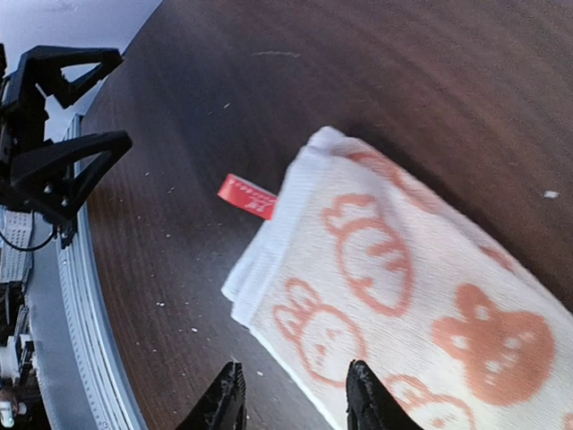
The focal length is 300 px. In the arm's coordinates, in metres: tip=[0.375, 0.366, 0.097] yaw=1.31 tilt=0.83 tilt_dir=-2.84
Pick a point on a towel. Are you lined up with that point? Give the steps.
Towel: pixel (364, 269)
Spot straight below the gripper: (352, 347)
Error right in the picture ≈ 0.011 m
Error up in the picture ≈ 0.038 m
Picture right, in the arm's axes = (cos(yaw), sin(yaw)) = (cos(1.31), sin(1.31)) = (0.258, 0.966)
Picture up, in the arm's axes = (-sin(yaw), cos(yaw)) = (-0.966, 0.258)
Move = error right · picture right + error up · picture up = 0.011 · (0.258, 0.966) + 0.038 · (-0.966, 0.258) = (-0.034, 0.020) m
Goal = tip + move = (0.375, 0.366) + (-0.034, 0.020) = (0.341, 0.386) m
Distance to move = √((-0.034)² + 0.020²) = 0.039 m
Lined up (within 0.02 m)? 0.039 ≥ 0.02, so no
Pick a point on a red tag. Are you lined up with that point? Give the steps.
Red tag: pixel (242, 193)
Spot straight below the gripper: (352, 347)
Error right in the picture ≈ -0.054 m
Error up in the picture ≈ 0.084 m
Picture right, in the arm's axes = (cos(yaw), sin(yaw)) = (cos(1.31), sin(1.31)) = (0.258, 0.966)
Picture up, in the arm's axes = (-sin(yaw), cos(yaw)) = (-0.966, 0.258)
Move = error right · picture right + error up · picture up = -0.054 · (0.258, 0.966) + 0.084 · (-0.966, 0.258) = (-0.095, -0.030) m
Goal = tip + move = (0.375, 0.366) + (-0.095, -0.030) = (0.280, 0.336) m
Distance to move = √((-0.095)² + (-0.030)²) = 0.100 m
Lined up (within 0.02 m)? 0.100 ≥ 0.02, so no
